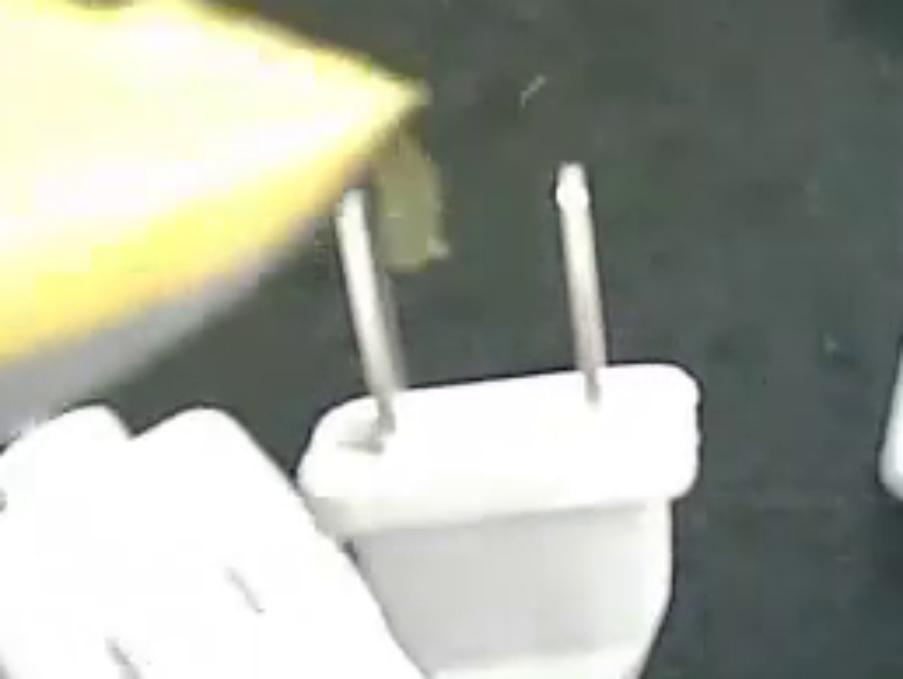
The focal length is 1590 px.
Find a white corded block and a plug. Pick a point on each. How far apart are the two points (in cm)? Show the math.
White corded block: pixel (190, 656), depth: about 13.5 cm
Plug: pixel (502, 502), depth: about 10.8 cm
Difference in the image plane: about 3.2 cm
Depth difference = 13.5 - 10.8 = 2.7 cm
Straight-line distance = sqrt(difference in the image plane^2 + depth difference^2) = sqrt(3.2^2 + 2.7^2) = 4.2 cm
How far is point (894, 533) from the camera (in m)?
0.175
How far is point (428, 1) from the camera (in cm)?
17.8
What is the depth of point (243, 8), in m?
0.173
